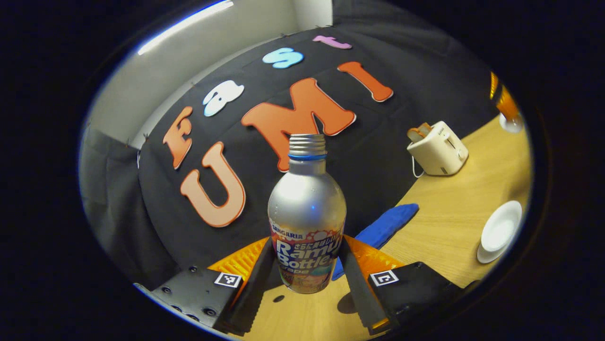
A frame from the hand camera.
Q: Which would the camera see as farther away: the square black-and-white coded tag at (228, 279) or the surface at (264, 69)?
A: surface at (264, 69)
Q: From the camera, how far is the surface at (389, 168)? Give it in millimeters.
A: 483
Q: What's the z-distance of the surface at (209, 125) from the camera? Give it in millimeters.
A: 460
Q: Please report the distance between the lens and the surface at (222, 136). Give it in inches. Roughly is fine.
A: 18
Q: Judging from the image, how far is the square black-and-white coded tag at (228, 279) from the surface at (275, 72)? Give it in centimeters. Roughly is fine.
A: 71
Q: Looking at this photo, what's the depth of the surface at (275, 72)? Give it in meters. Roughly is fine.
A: 0.50
